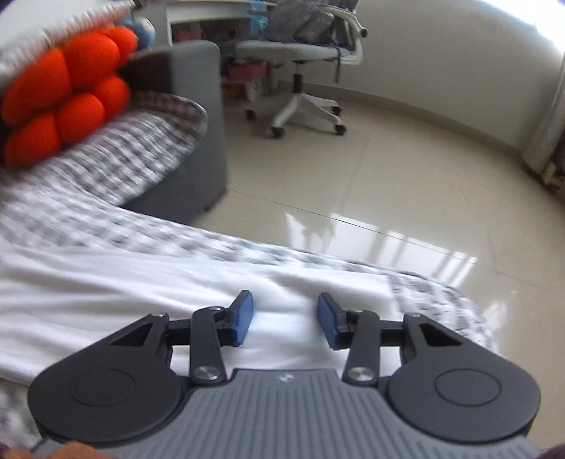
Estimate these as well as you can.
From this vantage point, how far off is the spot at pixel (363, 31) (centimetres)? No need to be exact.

93cm

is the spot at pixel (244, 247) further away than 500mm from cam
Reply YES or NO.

NO

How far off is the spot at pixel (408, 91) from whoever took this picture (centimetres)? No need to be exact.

145cm

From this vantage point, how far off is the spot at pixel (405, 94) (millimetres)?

1473mm

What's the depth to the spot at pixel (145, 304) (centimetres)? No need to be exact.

15cm

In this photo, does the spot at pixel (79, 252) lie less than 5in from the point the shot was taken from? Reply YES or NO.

NO

